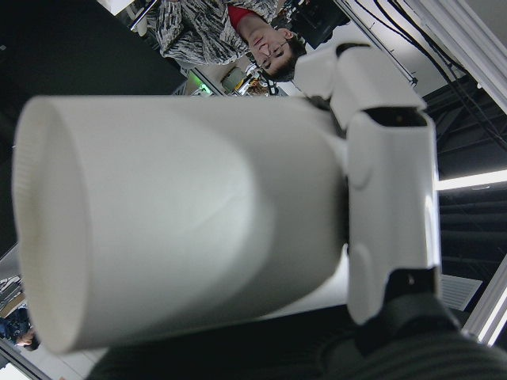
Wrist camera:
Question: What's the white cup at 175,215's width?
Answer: around 6.6 cm

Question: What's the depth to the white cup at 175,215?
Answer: around 8.5 cm

